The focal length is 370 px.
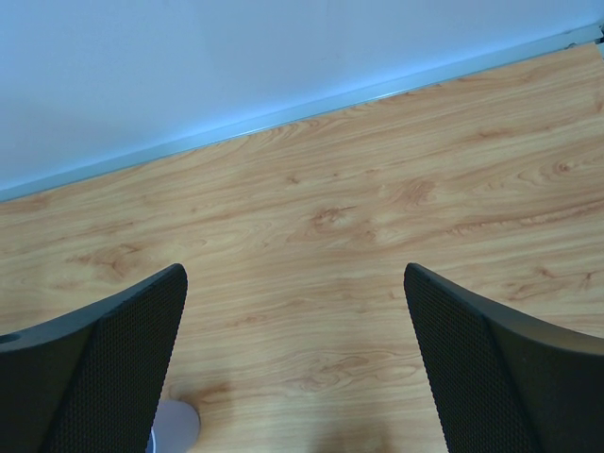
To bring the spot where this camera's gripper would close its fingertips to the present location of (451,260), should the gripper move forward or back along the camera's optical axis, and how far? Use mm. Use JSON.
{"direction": "forward", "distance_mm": 263}

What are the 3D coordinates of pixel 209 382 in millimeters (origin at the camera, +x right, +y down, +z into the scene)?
(-107, 192, 441)

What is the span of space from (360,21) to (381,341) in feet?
1.183

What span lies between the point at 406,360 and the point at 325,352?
0.089m

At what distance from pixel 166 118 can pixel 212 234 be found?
183 mm

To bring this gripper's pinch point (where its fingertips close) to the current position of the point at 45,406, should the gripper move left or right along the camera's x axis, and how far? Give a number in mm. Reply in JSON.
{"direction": "left", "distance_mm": 46}

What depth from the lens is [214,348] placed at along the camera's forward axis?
45.2 cm

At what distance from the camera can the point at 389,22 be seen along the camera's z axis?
16.39 inches

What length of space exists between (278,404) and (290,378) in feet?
0.100

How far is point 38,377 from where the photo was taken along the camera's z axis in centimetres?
6.6

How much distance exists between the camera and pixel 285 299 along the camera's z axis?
44.8 cm

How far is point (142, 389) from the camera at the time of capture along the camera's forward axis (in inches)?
4.24

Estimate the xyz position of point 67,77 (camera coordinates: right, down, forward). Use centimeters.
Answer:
(-27.5, -17.6, 43.1)

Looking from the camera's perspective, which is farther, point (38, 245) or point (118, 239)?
point (38, 245)

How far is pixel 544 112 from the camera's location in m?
0.433

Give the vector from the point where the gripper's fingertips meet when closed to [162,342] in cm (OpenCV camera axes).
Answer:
(-4.5, 2.0, -2.5)

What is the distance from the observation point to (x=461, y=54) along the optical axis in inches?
18.75

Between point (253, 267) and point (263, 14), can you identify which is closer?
point (263, 14)

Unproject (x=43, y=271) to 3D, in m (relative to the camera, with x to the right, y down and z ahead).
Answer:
(-0.392, 0.072, 0.557)

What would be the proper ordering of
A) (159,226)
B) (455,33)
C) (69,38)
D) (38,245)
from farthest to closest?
(38,245) > (159,226) > (455,33) > (69,38)

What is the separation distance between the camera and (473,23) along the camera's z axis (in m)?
0.432

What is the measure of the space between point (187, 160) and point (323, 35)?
263mm

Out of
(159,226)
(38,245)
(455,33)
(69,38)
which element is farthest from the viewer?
(38,245)

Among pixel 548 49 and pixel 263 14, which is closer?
pixel 263 14

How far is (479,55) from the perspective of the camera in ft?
1.577

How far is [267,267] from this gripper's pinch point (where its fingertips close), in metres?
0.321

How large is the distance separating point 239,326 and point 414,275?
351 millimetres
